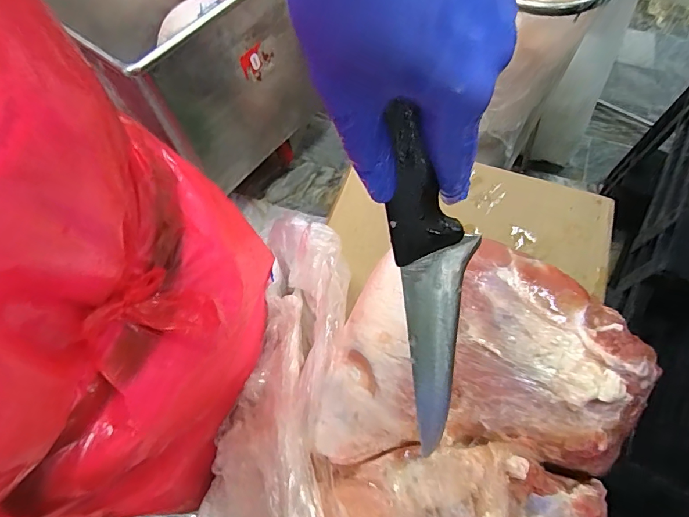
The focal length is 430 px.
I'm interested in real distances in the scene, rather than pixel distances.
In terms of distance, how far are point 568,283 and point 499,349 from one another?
8.7 centimetres

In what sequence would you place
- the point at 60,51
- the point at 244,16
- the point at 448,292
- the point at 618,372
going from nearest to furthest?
the point at 60,51 < the point at 448,292 < the point at 618,372 < the point at 244,16

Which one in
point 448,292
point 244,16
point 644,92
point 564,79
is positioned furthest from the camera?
point 644,92

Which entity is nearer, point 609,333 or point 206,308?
point 206,308

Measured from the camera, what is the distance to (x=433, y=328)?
0.269 m

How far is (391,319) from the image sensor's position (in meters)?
0.379

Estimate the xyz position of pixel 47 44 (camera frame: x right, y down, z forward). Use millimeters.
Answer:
(-123, -89, 177)

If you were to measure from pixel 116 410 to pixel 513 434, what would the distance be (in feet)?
0.965

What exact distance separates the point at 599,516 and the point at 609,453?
4.7cm

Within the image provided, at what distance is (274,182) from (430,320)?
132.5 centimetres

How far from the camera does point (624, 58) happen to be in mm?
1851

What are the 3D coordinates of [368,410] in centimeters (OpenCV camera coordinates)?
(2.0, 12.8, 36.1)

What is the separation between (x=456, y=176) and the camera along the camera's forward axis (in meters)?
0.204

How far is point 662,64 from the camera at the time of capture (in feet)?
5.943

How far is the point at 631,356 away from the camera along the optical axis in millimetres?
347

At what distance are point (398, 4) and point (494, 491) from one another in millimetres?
313

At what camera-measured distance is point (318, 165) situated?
5.064ft

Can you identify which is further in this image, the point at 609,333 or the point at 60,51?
the point at 609,333

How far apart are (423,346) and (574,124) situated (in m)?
1.373

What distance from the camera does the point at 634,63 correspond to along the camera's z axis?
6.134 ft

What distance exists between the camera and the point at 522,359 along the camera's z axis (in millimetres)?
348

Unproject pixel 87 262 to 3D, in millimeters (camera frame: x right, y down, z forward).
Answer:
(-118, 2, 196)

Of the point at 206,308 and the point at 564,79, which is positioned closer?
the point at 206,308
